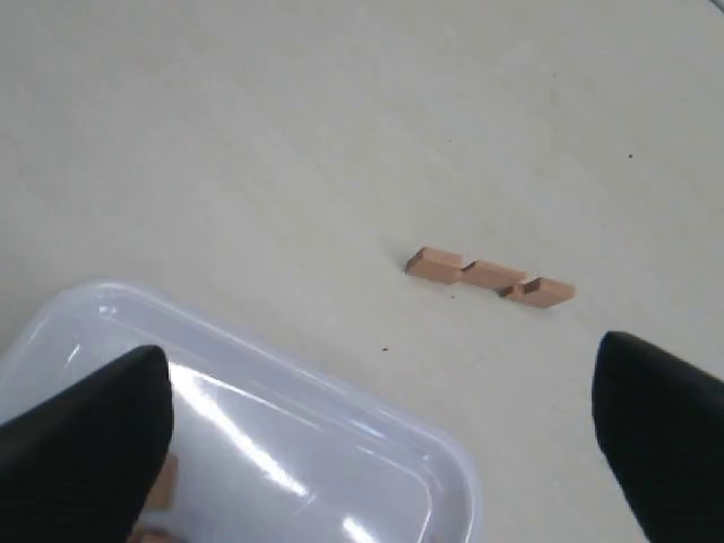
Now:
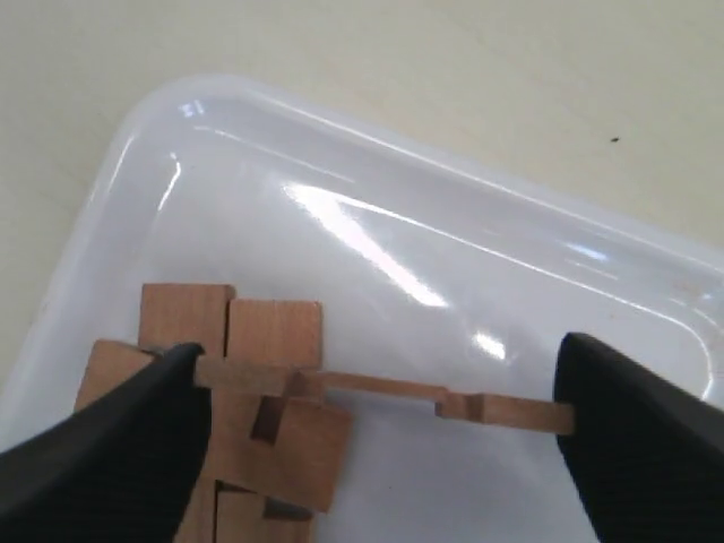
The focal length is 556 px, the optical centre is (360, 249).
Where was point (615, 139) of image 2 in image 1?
[385, 349]
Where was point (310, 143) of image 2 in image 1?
[184, 335]
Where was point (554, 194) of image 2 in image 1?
[345, 384]
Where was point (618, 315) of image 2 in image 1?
[379, 468]
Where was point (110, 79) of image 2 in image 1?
[27, 271]
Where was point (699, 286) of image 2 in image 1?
[425, 450]
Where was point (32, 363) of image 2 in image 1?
out of view
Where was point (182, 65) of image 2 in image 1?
[91, 267]
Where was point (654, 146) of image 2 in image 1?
[405, 357]
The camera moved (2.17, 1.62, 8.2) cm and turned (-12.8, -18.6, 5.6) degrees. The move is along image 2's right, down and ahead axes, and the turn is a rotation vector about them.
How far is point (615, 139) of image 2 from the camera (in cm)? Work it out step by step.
Same point in image 1: (385, 349)
Lens distortion: small
With the camera's turn undone = (385, 349) rotated by (12.8, 18.6, -5.6) degrees = (578, 213)
Disparity in y = 213 - 139 = 74 px
Pixels from centre = 213 - 249 = -36 px
Depth = (focal length * move down - pixels from centre * move ahead) / disparity = (556 * 1.62 - (-36) * 8.2) / 74 = (900.72 - (-295.2)) / 74 = 1195.92 / 74 = 16.2 cm
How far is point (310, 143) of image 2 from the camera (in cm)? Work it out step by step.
Same point in image 1: (184, 335)
Lens distortion: small
With the camera's turn undone = (184, 335) rotated by (12.8, 18.6, -5.6) degrees = (374, 215)
Disparity in y = 215 - 143 = 72 px
Pixels from centre = 215 - 249 = -34 px
Depth = (focal length * move down - pixels from centre * move ahead) / disparity = (556 * 1.62 - (-34) * 8.2) / 72 = (900.72 - (-278.8)) / 72 = 1179.52 / 72 = 16.4 cm
